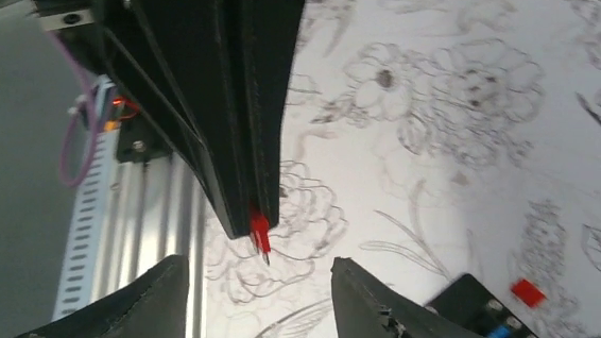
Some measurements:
Measured sideways from the fingers, the position of the red fuse at (522, 288) is 18.5 centimeters right.
Measured along the approach axis, the fingertips are short of the red fuse at (522, 288) by 6.4 centimeters.
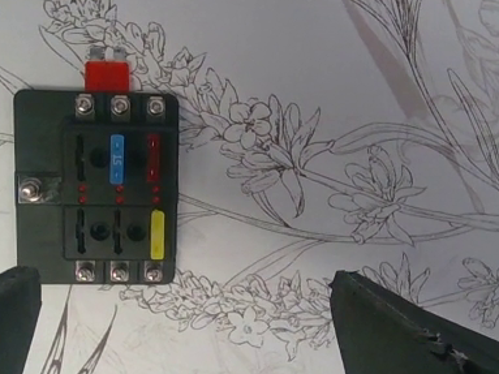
Measured sideways from the fingers, the position of the red fuse at (153, 168) is 1.0 centimeters left.
Measured along the approach axis, the fingertips are short of the red fuse at (153, 168) by 6.4 centimeters.
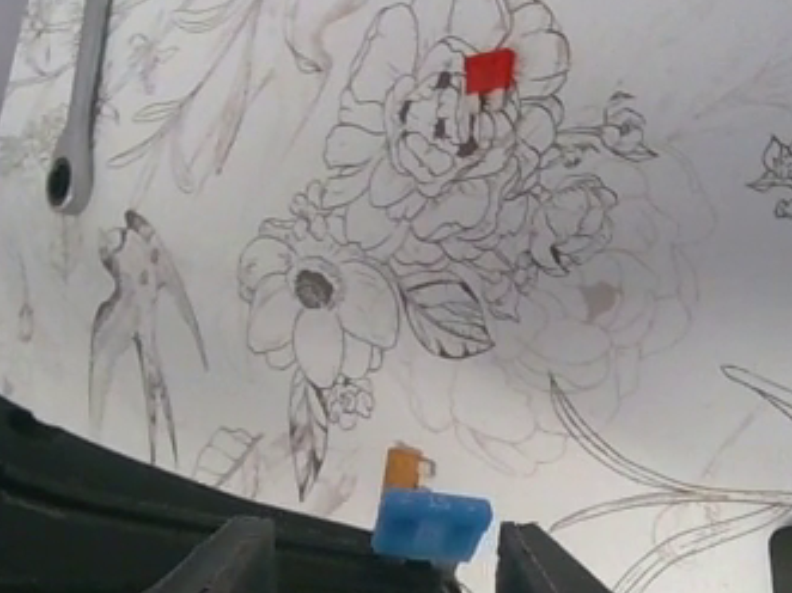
Measured sideways from the fingers, the position of the blue fuse is 0.9 centimeters right.
Measured along the approach axis, the fingertips are short of the blue fuse by 1.0 centimeters.
